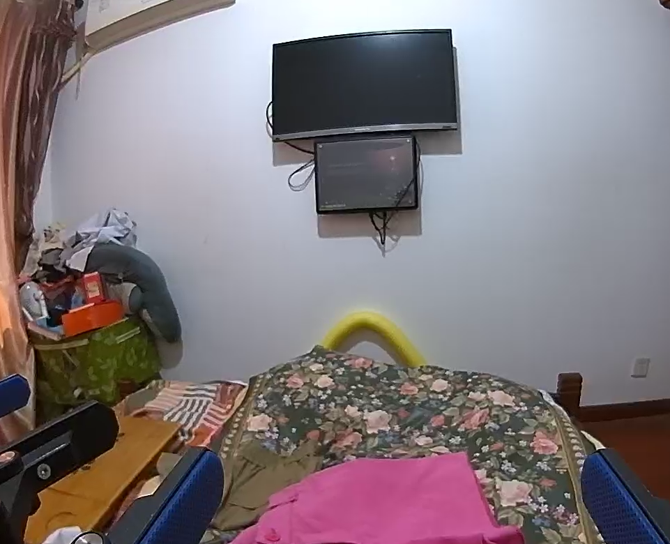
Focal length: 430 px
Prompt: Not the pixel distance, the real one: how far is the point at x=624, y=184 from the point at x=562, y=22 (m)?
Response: ~0.76 metres.

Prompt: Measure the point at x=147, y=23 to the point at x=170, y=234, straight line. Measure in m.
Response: ~1.10 metres.

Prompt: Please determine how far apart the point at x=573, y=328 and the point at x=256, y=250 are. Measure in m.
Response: ~1.38 metres.

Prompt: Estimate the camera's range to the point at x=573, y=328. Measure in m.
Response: ~1.60 metres.

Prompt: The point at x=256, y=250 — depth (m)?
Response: ~1.80 metres.

